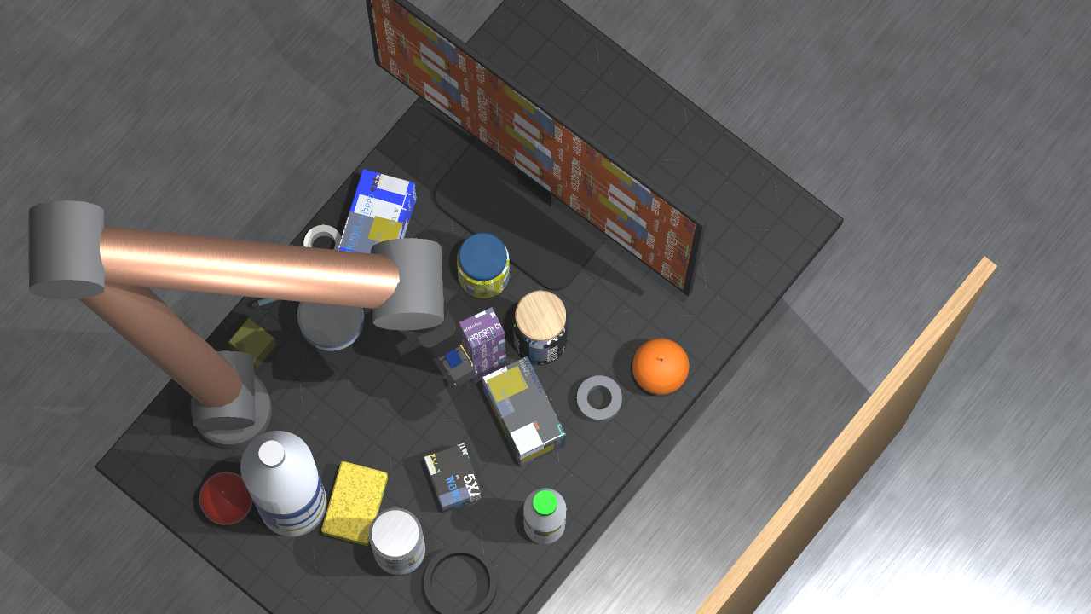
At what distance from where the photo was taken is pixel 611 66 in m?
3.828

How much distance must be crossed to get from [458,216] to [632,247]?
0.874 feet

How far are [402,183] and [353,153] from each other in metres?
0.859

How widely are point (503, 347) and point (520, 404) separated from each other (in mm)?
82

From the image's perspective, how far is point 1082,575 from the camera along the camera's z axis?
4.391 m

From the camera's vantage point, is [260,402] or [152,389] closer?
[260,402]

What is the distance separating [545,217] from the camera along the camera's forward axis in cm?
376.3

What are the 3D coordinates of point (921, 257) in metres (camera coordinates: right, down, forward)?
(0.592, -0.077, 4.518)

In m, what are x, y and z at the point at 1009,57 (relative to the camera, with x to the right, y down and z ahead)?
(0.745, -0.400, 4.604)

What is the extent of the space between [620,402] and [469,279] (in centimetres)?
25.0

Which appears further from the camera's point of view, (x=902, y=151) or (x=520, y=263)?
(x=902, y=151)

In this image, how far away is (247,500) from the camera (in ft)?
11.902

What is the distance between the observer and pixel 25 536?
439.7cm

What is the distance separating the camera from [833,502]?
4138mm

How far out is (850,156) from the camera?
4560 millimetres

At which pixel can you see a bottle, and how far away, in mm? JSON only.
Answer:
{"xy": [545, 516], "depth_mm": 3543}

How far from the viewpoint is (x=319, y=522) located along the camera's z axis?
366.1 cm
